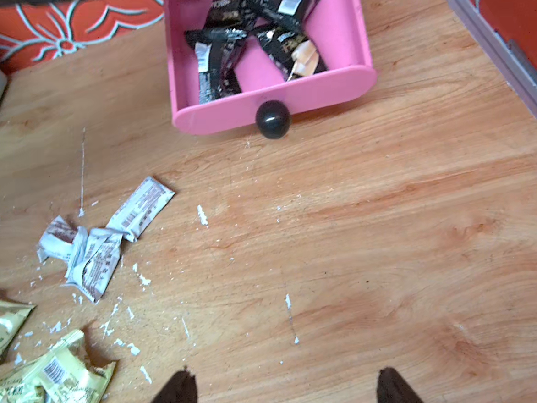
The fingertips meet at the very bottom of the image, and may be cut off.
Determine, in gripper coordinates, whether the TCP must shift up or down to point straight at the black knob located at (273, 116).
Move the gripper up.
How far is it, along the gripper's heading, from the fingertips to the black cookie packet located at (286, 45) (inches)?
That'd be 9.0 inches.
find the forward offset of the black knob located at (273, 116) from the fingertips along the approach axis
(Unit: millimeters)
Still 195 millimeters.
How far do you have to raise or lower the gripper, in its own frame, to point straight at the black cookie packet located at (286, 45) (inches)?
Shift 3.5 inches up.
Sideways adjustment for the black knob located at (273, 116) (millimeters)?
It comes to 11 millimeters to the left.
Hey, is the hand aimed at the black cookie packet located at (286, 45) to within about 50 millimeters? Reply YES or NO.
NO
